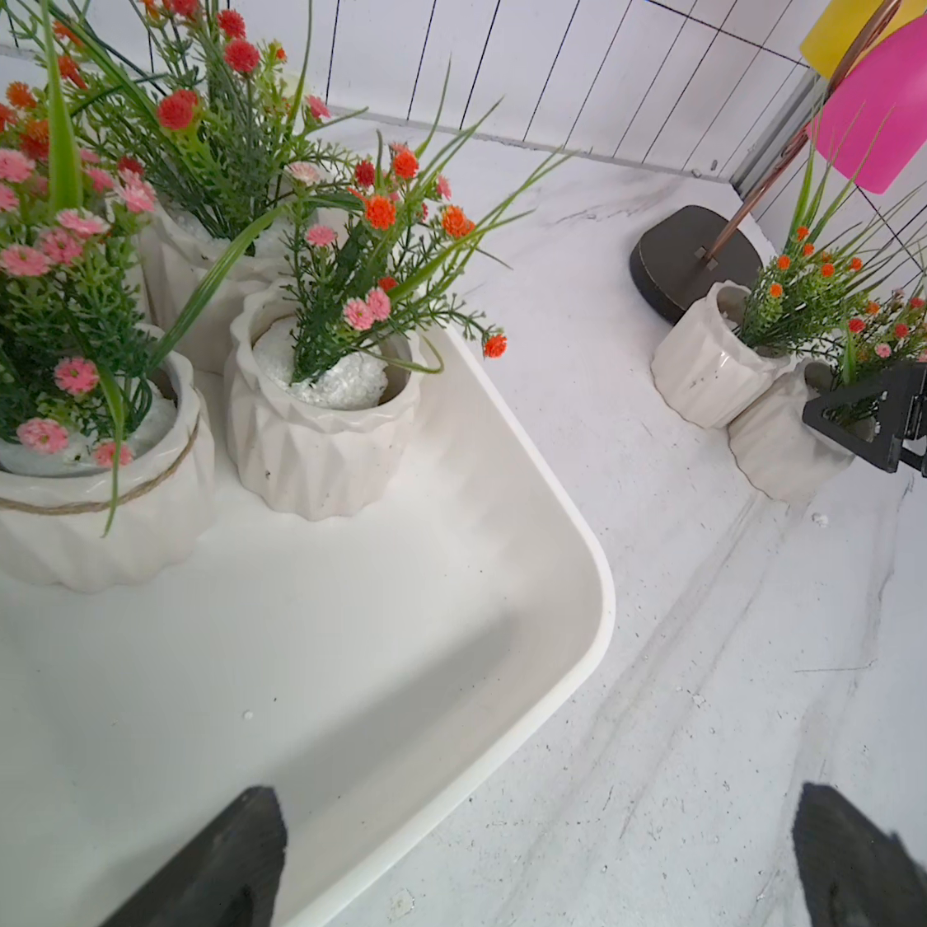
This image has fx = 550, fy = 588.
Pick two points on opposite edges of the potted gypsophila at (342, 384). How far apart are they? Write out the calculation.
Physical size ≈ 16.6 cm
Edge pixels: (276, 508), (450, 185)
Apparent size = sqrt((450 - 276)^2 + (508 - 185)^2) = 367 px
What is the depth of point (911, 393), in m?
0.350
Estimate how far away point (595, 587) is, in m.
0.274
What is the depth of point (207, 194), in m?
0.219
